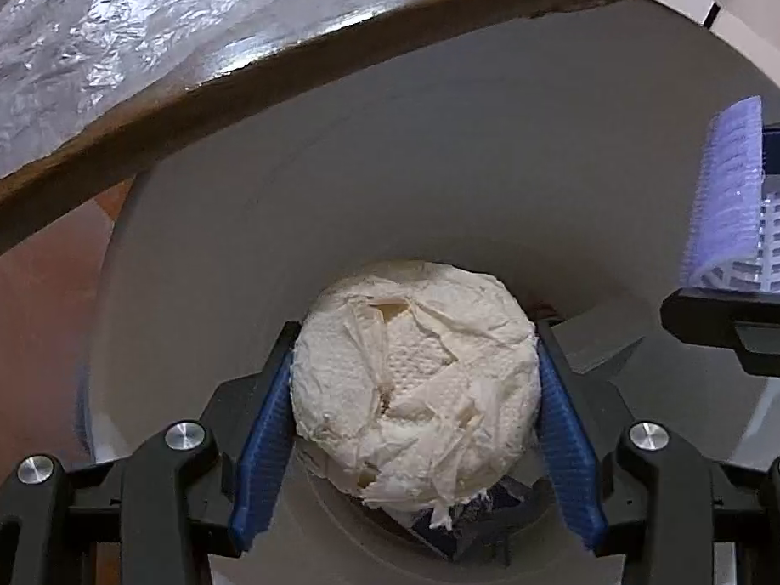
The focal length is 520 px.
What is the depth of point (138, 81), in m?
0.090
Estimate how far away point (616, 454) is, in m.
0.073
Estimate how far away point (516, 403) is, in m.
0.096
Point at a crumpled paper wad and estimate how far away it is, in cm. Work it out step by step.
Position in the image: (415, 381)
Endpoints: (293, 361), (537, 414)
Size in pixels = √((537 - 293)² + (414 - 361)²) = 250 px
Physical size ≈ 4.9 cm
Distance from the camera = focal length · physical size / size in pixels = 520 · 4.9 / 250 = 10.2 cm
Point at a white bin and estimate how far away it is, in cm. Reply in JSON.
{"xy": [214, 270], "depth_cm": 12.9}
